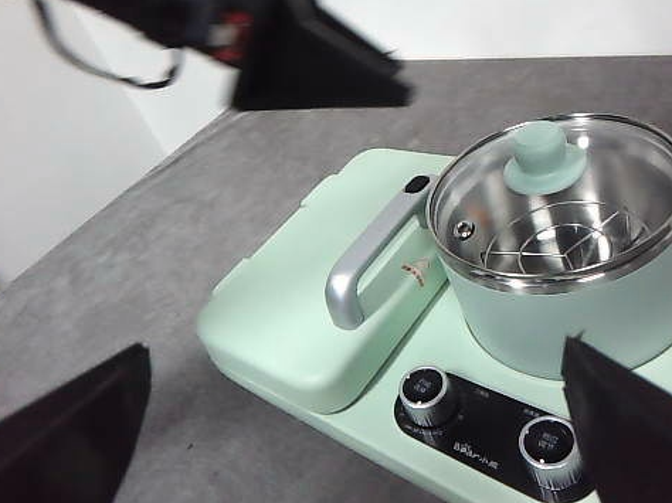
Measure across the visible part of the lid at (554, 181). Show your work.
Actual span ≈ 10.0 cm
Edge pixels: (538, 120), (583, 284)
Span in the image = √((583 − 538)² + (284 − 120)²) = 170 px
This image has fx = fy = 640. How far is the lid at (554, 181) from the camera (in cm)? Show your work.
Distance = focal length × actual span ÷ span in the image = 640 × 10.0 ÷ 170 = 37.6 cm
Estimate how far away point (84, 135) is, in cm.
146.3
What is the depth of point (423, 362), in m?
0.443
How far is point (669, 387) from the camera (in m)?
0.368
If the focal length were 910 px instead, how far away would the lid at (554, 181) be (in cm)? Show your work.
Distance = focal length × actual span ÷ span in the image = 910 × 10.0 ÷ 170 = 53.5 cm
